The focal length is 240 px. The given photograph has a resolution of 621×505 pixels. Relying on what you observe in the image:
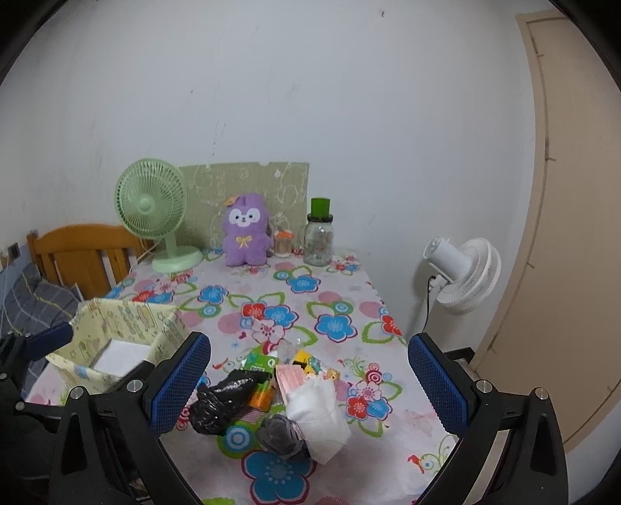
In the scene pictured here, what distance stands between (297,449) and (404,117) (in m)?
0.870

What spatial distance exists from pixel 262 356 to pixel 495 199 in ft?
3.477

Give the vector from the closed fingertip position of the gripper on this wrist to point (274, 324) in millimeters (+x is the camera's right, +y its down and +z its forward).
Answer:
(-64, 74, 309)

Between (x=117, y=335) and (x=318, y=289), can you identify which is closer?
(x=117, y=335)

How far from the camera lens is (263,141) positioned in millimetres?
646

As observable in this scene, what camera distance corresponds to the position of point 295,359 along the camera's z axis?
11.58 inches

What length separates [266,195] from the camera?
0.720 metres

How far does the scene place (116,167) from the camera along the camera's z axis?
59.7 cm

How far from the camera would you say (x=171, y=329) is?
0.280m

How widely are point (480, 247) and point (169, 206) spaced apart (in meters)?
0.929

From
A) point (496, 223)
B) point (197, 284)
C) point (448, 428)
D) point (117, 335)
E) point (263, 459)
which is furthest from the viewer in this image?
point (496, 223)

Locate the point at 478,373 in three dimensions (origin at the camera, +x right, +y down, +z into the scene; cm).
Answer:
(100.7, 63.3, 104.7)

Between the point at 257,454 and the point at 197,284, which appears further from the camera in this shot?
the point at 197,284

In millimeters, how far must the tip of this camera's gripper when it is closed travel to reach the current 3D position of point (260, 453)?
209

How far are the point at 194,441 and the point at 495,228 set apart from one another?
1214mm

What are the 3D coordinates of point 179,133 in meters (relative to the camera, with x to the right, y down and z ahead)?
(-0.411, -0.422, 0.597)

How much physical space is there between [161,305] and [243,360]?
15.1 centimetres

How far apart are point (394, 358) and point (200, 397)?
30.3cm

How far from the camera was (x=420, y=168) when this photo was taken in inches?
27.96

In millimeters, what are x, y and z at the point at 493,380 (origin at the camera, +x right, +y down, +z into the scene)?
(1029, 636, 919)

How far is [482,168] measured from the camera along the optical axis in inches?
27.83

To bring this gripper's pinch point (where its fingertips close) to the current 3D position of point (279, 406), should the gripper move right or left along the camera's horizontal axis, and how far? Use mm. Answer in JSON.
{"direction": "left", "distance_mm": 40}

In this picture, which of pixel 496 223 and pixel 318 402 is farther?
pixel 496 223

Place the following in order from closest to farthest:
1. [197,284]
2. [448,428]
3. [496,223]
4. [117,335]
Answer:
[448,428] < [117,335] < [197,284] < [496,223]

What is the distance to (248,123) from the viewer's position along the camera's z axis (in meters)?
0.616

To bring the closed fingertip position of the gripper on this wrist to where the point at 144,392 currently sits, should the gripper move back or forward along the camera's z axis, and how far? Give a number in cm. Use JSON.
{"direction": "back", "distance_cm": 7.0}

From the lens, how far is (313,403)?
21.0 centimetres
